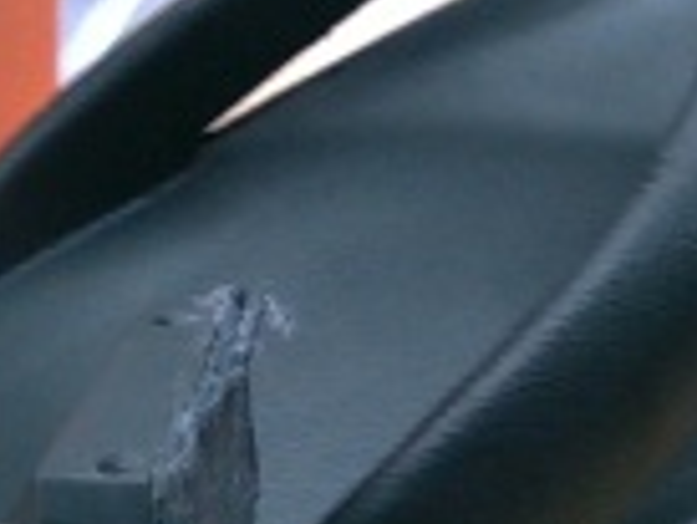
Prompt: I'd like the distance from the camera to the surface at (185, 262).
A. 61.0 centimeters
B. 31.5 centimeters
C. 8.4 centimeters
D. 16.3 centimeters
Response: D.

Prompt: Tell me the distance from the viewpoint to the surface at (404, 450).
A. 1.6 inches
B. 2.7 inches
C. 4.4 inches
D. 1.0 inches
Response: C.

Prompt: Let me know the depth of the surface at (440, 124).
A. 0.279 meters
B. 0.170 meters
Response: B.

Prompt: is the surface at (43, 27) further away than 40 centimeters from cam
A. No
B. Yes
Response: A.

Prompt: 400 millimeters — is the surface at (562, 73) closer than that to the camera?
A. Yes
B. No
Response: A.

